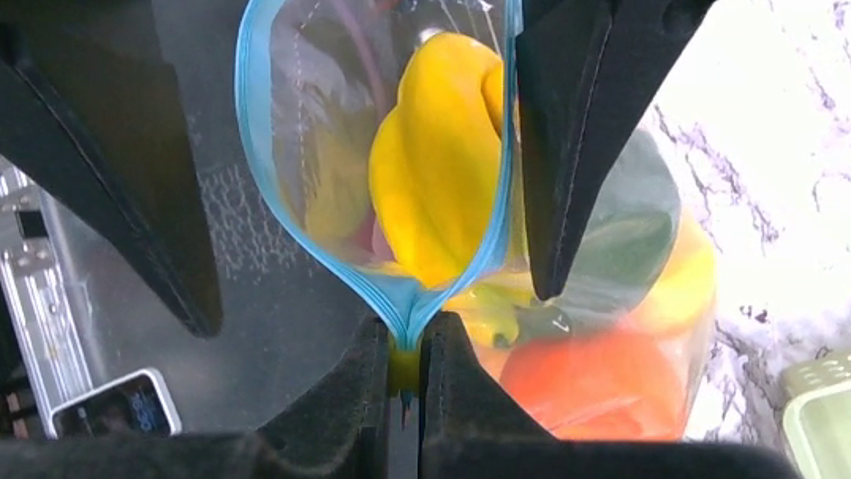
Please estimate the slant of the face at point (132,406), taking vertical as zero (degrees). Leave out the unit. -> 88
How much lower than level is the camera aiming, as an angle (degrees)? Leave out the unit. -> 69
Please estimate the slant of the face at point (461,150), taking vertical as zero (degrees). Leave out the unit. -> 75
